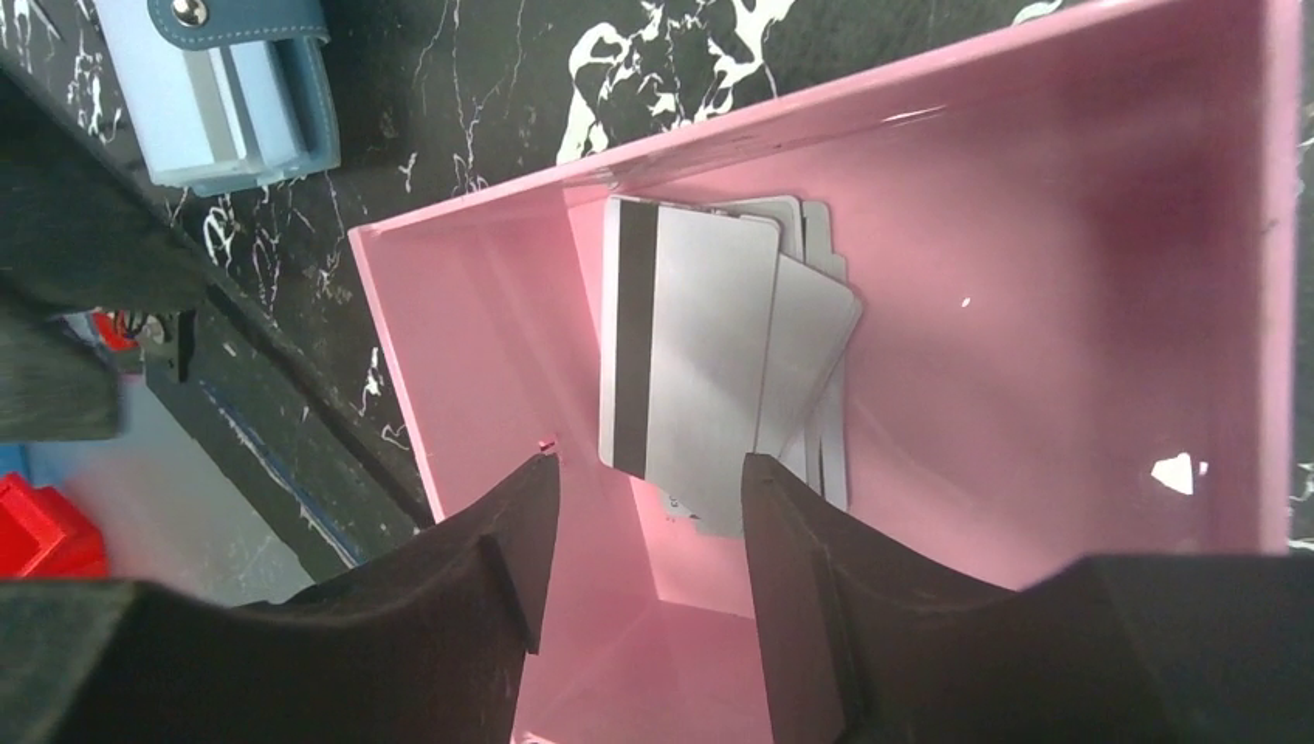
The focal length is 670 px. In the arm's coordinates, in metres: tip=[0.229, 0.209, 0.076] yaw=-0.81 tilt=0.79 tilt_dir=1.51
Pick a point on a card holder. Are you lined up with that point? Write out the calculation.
Card holder: at (248, 70)
Spot straight below the gripper: (727, 395)
Error right in the image: about -0.215 m
Error up in the image: about 0.098 m
Image right, in the arm's axes = (cos(yaw), sin(yaw)) = (cos(-0.81), sin(-0.81)) = (0.689, -0.724)
Image up, in the arm's axes = (-sin(yaw), cos(yaw)) = (0.724, 0.689)
Move = error right * image right + error up * image up = -0.215 * (0.689, -0.724) + 0.098 * (0.724, 0.689) = (-0.077, 0.223) m
Target = tip + move = (0.229, 0.209) + (-0.077, 0.223) = (0.152, 0.432) m
Distance to move = sqrt((-0.077)^2 + 0.223^2) = 0.236 m
Lined up (within 0.02 m)? 0.236 >= 0.02, so no
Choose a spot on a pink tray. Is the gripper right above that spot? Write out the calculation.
Pink tray: at (1046, 169)
Spot straight below the gripper: (727, 395)
Error right in the image: about 0.069 m
Error up in the image: about 0.062 m
Image right, in the arm's axes = (cos(yaw), sin(yaw)) = (cos(-0.81), sin(-0.81)) = (0.689, -0.724)
Image up, in the arm's axes = (-sin(yaw), cos(yaw)) = (0.724, 0.689)
Move = error right * image right + error up * image up = 0.069 * (0.689, -0.724) + 0.062 * (0.724, 0.689) = (0.092, -0.007) m
Target = tip + move = (0.229, 0.209) + (0.092, -0.007) = (0.321, 0.202) m
Distance to move = sqrt(0.092^2 + (-0.007)^2) = 0.092 m
Lined up (within 0.02 m)? 0.092 >= 0.02, so no
